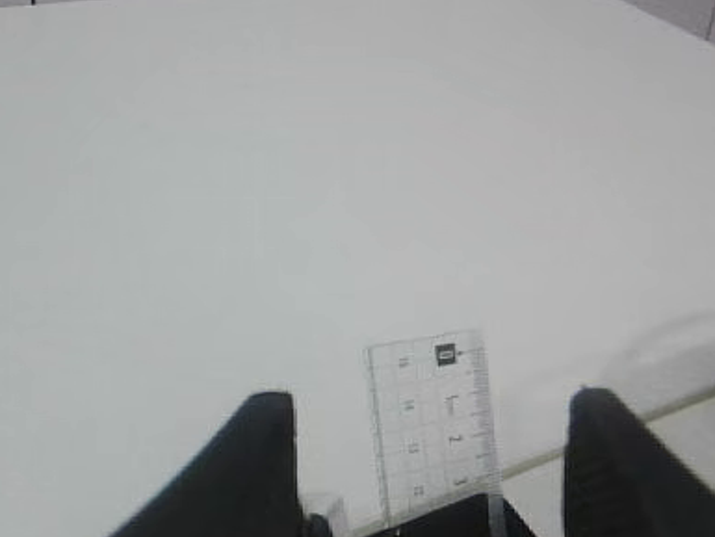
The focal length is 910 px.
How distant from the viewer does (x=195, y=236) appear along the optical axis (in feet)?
1.588

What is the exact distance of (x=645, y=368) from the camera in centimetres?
41.5

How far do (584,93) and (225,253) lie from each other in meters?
0.322

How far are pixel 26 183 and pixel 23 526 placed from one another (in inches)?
9.38

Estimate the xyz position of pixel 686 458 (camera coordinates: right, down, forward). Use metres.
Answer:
(0.134, 0.077, 0.371)

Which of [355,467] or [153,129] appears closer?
[355,467]

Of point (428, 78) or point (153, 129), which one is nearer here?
point (153, 129)

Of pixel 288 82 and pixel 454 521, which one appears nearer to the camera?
pixel 454 521

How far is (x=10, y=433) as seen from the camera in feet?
1.214

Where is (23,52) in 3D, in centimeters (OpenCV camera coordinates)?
(-23.7, -15.4, 66.2)

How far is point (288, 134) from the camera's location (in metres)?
0.583

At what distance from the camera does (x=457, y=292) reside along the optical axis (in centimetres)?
45.4

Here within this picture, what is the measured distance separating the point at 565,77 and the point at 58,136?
0.365 metres

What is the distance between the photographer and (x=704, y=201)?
54.1 cm

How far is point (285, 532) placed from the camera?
111mm

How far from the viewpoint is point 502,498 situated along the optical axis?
21.7 cm

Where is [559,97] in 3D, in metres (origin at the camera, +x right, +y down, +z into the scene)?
(0.147, -0.124, 0.650)

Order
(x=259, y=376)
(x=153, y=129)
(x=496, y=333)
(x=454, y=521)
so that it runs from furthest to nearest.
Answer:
(x=153, y=129), (x=496, y=333), (x=259, y=376), (x=454, y=521)

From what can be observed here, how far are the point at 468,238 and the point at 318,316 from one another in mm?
107

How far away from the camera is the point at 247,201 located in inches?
20.27

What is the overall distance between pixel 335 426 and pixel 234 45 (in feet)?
1.323

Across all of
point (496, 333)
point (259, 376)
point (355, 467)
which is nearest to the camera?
point (355, 467)

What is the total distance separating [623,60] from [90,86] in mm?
406
